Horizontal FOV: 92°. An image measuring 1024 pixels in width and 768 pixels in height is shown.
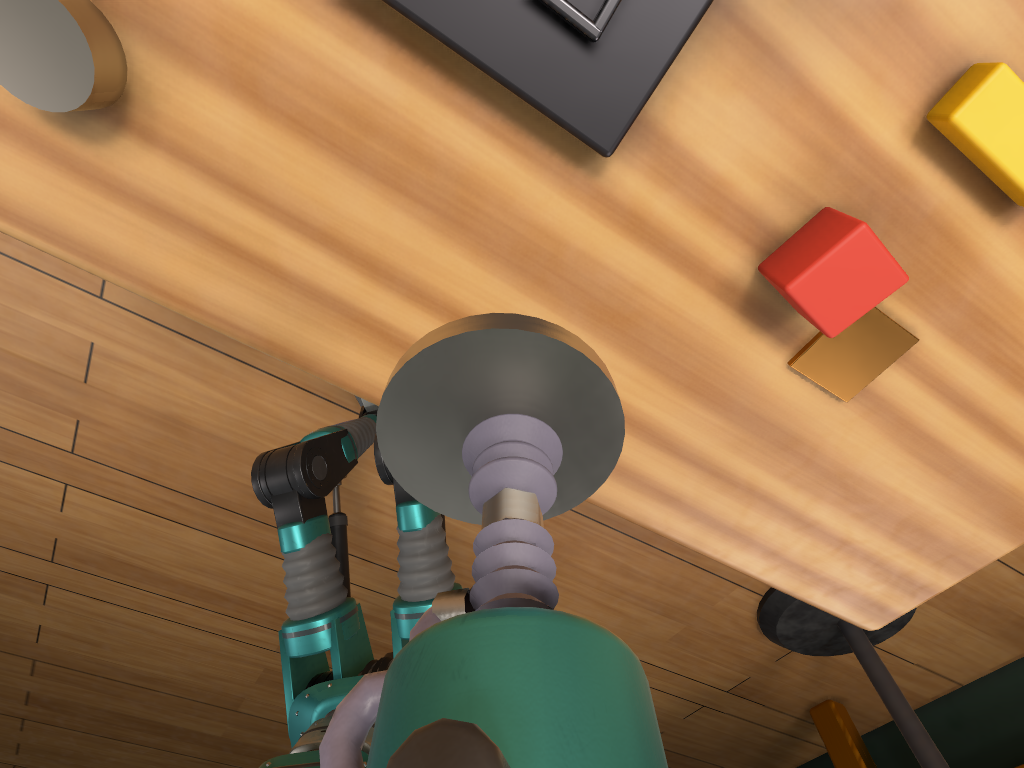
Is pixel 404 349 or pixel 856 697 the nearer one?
pixel 404 349

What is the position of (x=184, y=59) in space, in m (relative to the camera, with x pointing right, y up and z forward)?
(-0.167, 0.165, 0.254)

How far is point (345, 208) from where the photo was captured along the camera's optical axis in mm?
294

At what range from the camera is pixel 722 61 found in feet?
0.839

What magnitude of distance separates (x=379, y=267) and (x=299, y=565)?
0.632 metres

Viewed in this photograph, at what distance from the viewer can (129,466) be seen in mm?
1368

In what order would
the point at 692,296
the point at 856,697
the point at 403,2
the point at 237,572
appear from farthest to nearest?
the point at 856,697 → the point at 237,572 → the point at 692,296 → the point at 403,2

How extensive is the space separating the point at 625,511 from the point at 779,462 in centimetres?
12.9

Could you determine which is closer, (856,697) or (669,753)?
(856,697)

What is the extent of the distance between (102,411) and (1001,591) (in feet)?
9.137

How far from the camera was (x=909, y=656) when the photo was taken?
6.167 ft

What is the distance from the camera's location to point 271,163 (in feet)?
0.920

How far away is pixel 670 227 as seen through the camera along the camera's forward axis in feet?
0.985

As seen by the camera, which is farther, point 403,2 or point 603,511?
point 603,511

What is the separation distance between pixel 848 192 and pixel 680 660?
2022mm

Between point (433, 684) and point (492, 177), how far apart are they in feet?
0.893

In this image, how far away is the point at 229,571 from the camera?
1.604 metres

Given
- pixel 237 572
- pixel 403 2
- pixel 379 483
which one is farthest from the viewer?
pixel 237 572

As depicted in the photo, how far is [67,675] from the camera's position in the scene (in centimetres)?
192.8

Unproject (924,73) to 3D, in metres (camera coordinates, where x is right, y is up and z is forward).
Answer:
(0.214, 0.161, 0.259)

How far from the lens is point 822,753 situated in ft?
7.561

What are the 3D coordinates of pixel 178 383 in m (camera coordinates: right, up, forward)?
(-0.820, 0.001, 1.227)

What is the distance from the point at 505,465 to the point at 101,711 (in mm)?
2931
